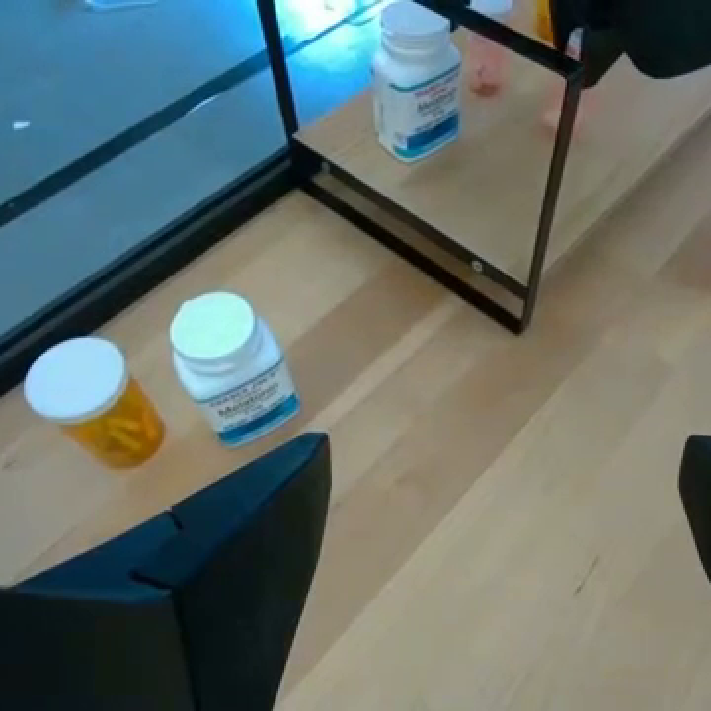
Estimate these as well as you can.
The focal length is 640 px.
Q1. If a printed copy of the photo were rotated by 180 degrees once, where would the pale translucent cap at column 76, row 378 be, right or left?
A1. Right

Q2. If a robot wrongly reported which side of the pale translucent cap at column 76, row 378 the white bottle at column 230, row 358 is on, what did it report, right or left?
A2. Left

